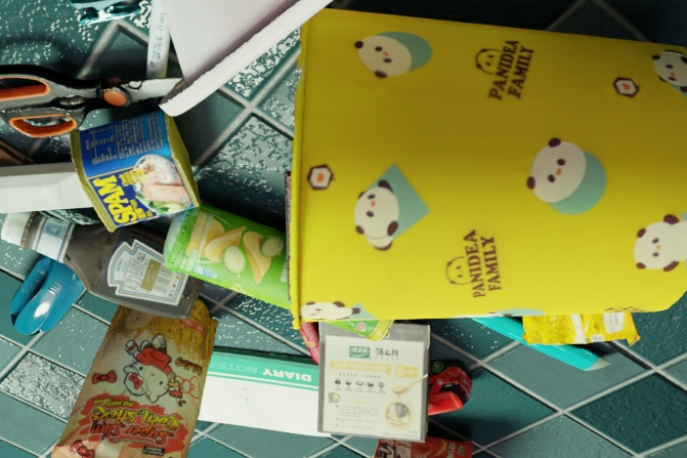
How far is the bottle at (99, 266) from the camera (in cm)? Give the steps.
Edge pixels: (2, 224), (199, 290)
True span parallel to the image plane ≈ 20.1 cm
Span in the image = √((199 − 2)² + (290 − 224)²) = 208 px
Focal length ≈ 940 px
Depth = focal length × true span / span in the image = 940 × 20.1 / 208 = 90.8 cm
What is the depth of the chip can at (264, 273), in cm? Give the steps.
Edge pixels: (164, 243), (392, 323)
True span parallel to the image plane ≈ 22.6 cm
Span in the image = √((392 − 164)² + (323 − 243)²) = 242 px
Depth = focal length × true span / span in the image = 940 × 22.6 / 242 = 87.8 cm
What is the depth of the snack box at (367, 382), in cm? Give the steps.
Edge pixels: (396, 323), (396, 440)
True span parallel to the image plane ≈ 12.1 cm
Span in the image = 440 − 323 = 117 px
Depth = focal length × true span / span in the image = 940 × 12.1 / 117 = 97.2 cm
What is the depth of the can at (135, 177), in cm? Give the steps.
Edge pixels: (80, 184), (188, 157)
True span parallel to the image plane ≈ 9.5 cm
Span in the image = √((188 − 80)² + (184 − 157)²) = 111 px
Depth = focal length × true span / span in the image = 940 × 9.5 / 111 = 80.5 cm
